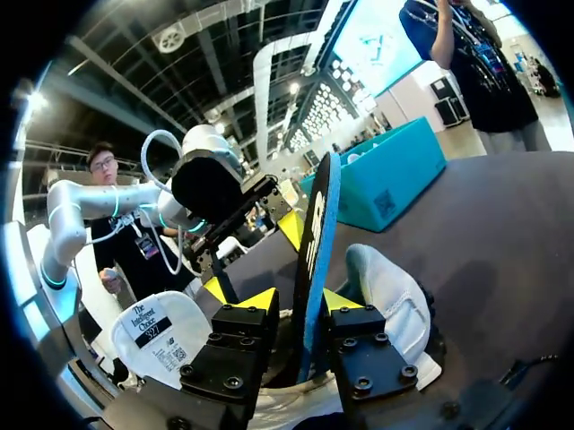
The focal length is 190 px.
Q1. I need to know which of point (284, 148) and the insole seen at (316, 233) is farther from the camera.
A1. point (284, 148)

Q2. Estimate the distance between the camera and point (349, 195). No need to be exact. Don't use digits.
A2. three hundred sixty-three millimetres

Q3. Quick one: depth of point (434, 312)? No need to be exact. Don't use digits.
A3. one hundred thirty-four millimetres

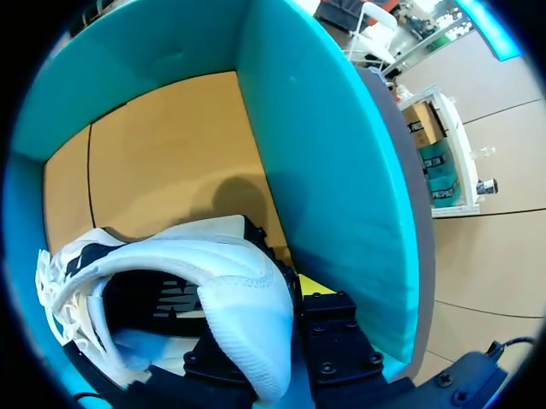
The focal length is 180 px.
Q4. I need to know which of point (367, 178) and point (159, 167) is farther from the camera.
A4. point (159, 167)

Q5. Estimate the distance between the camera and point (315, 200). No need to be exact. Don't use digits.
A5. one hundred seven millimetres

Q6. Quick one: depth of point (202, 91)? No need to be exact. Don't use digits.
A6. one hundred sixty-eight millimetres

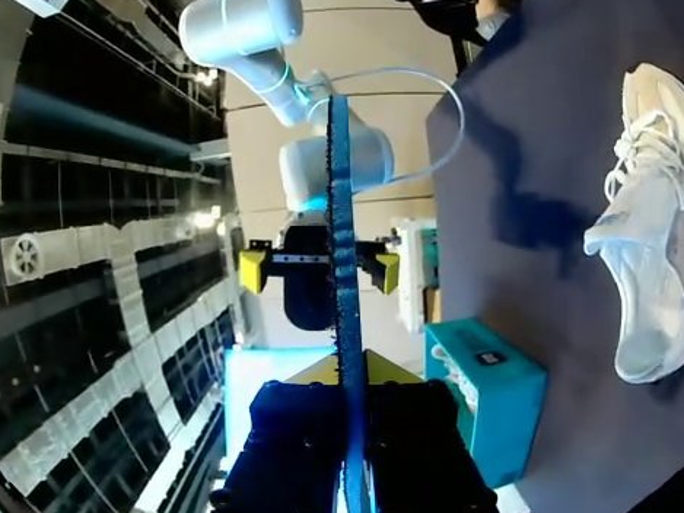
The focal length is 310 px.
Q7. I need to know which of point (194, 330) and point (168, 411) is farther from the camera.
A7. point (194, 330)

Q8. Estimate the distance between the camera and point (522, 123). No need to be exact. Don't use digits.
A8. four hundred thirty-eight millimetres

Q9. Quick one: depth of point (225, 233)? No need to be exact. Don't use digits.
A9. seven thousand eighty-two millimetres

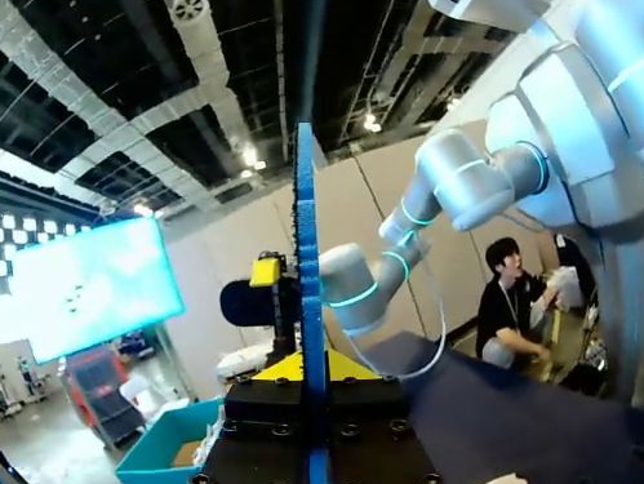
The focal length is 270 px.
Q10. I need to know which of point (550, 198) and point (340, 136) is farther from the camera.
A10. point (340, 136)

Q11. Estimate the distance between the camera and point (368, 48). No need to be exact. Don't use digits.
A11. four thousand four hundred seventy millimetres

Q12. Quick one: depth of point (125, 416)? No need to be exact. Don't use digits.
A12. one thousand nine hundred sixty-five millimetres

